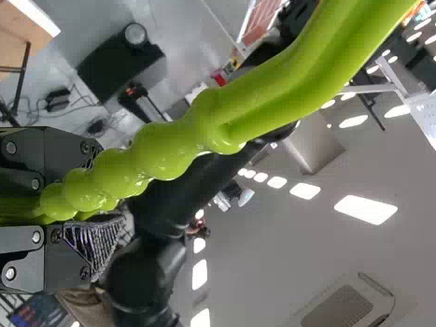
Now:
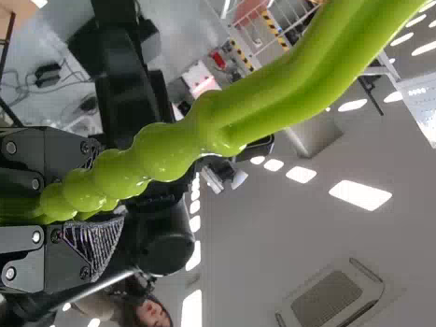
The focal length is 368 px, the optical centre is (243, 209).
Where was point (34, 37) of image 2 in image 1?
[46, 65]
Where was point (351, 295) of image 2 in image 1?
[362, 310]
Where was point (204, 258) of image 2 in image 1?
[210, 276]
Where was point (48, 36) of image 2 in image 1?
[59, 63]
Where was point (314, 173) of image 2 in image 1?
[318, 189]
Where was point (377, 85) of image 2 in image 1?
[378, 101]
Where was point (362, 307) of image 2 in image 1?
[373, 322]
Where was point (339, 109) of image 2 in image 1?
[340, 126]
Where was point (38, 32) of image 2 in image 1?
[50, 59]
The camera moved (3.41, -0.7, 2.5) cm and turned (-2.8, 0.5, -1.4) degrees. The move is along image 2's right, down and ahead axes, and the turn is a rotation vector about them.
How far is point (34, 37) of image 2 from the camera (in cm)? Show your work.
Same point in image 1: (46, 65)
Lens distortion: small
With the camera's turn undone = (46, 65) rotated by (2.8, -0.5, 1.4) degrees = (42, 38)
Shift in x = 42 − 34 = 8 px, too small to triangulate
Estimated depth ≈ 235.5 cm
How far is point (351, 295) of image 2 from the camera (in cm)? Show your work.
Same point in image 1: (362, 310)
Lens distortion: small
With the camera's turn undone = (362, 310) rotated by (2.8, -0.5, 1.4) degrees = (355, 293)
Shift in x = 355 − 351 = 4 px, too small to triangulate
Estimated depth ≈ 286.4 cm
